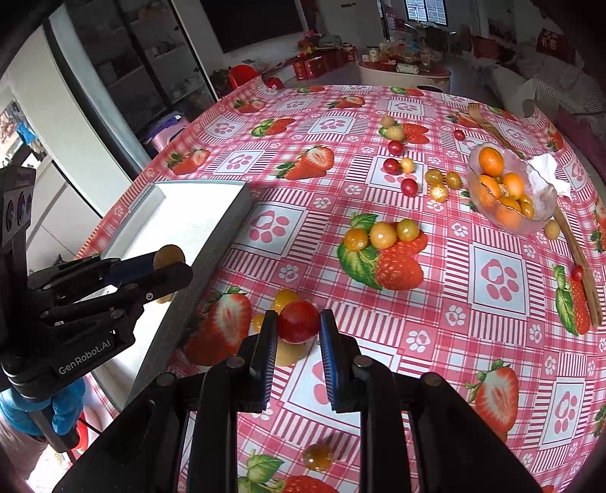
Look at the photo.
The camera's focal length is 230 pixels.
What's the camera's distance to point (x=283, y=201)? I need it in centimetres. Round it.
27cm from the camera.
Depth estimate for point (x=391, y=255), please. I need it in centimetres. Round it.
I'd estimate 20cm.
Estimate how far from the lens point (x=417, y=127) is. I need it in centimetres. Round it.
It's 31cm away.
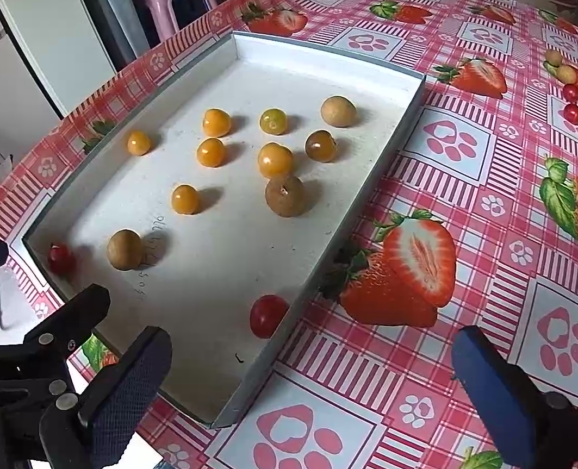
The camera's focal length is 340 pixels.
What's the camera's distance to point (x=370, y=177)? I need it in centimetres. Round it.
19cm from the camera.
Depth estimate for point (x=42, y=125), please. I need it in centimetres. Round it.
I'd estimate 102cm.
Estimate how far from the lens point (x=50, y=80) is. I need it in centimetres. Round it.
It's 91cm away.
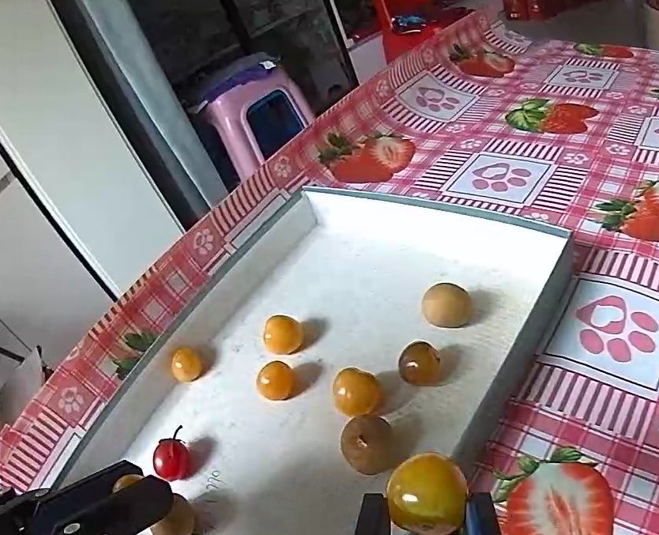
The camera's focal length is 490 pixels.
What's the camera's distance to point (x=127, y=479)? I need it in centimetres. Round it.
19cm from the camera.
Depth estimate for point (x=382, y=457), please. I need it in centimetres. Round it.
I'd estimate 20cm.
Estimate how far from the lens point (x=653, y=287) is. I need it in centimetres. Round it.
It's 24cm away.
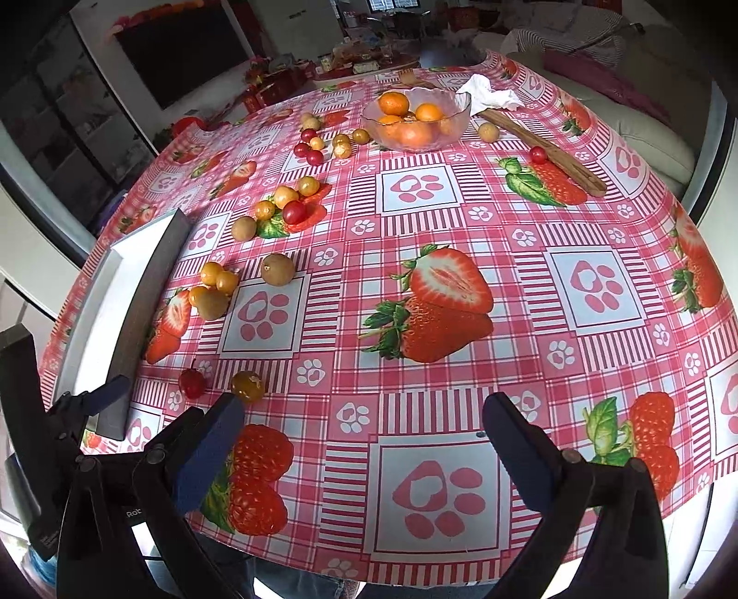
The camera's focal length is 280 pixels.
What's the camera's distance to point (x=546, y=414)? I need it in centimetres. Round it.
13cm from the camera.
Depth estimate for point (x=574, y=389), please. I need it in centimetres. Round it.
I'd estimate 13cm.
Estimate how far from the lens point (x=240, y=308) is. I need it in centimetres. Round it.
It's 22cm away.
